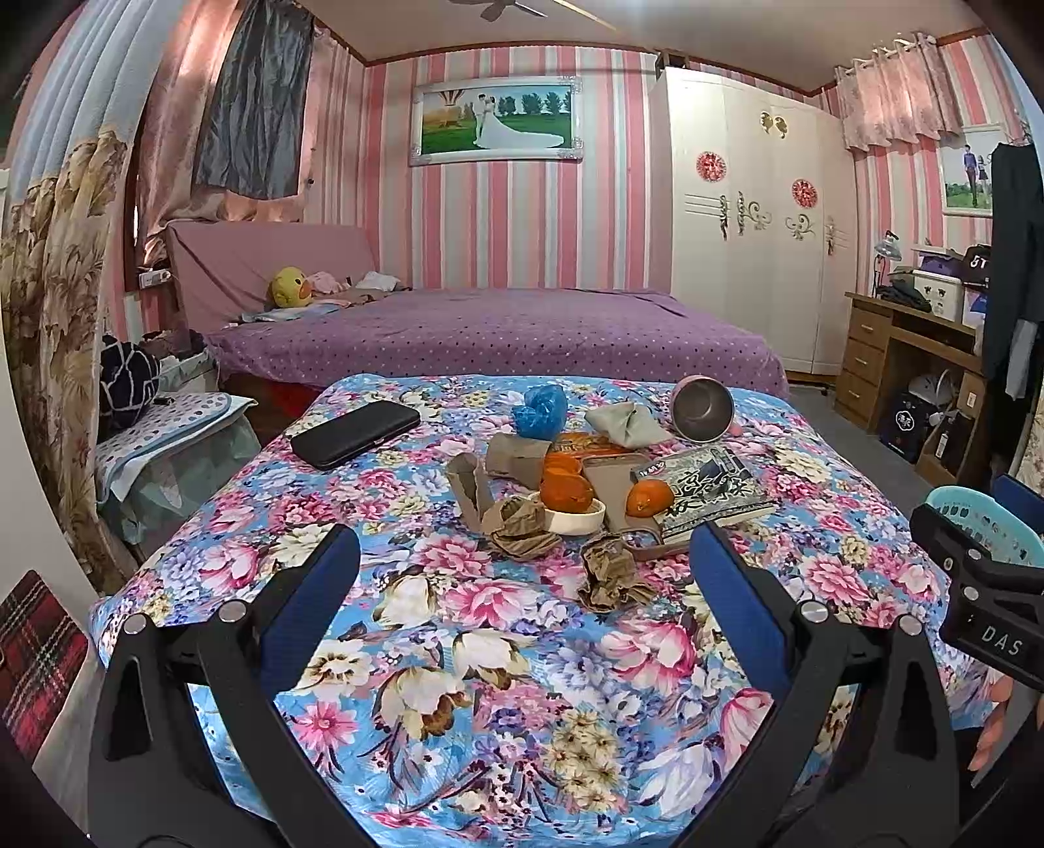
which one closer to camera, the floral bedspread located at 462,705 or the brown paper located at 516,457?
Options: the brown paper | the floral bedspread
the floral bedspread
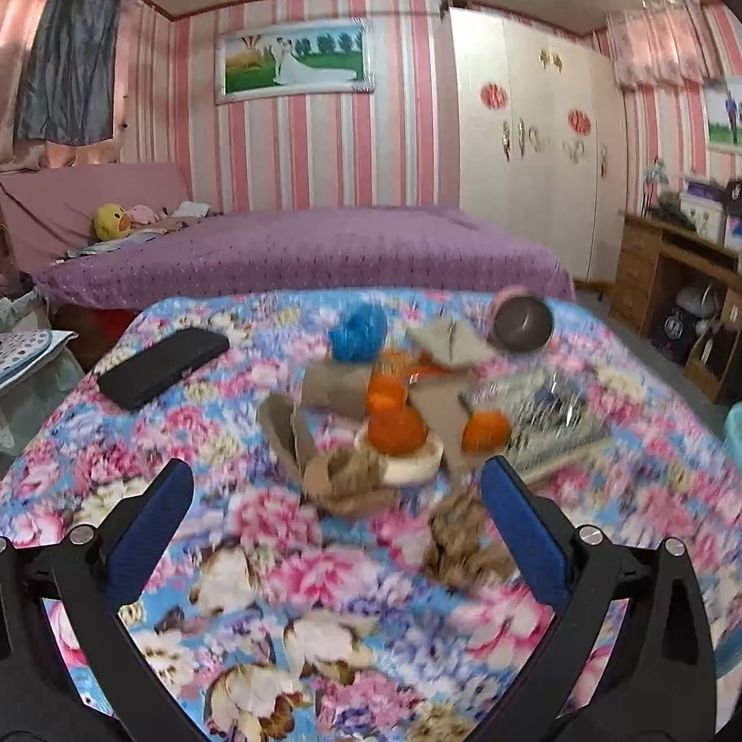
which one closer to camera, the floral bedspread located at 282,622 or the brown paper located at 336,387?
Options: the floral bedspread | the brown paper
the floral bedspread
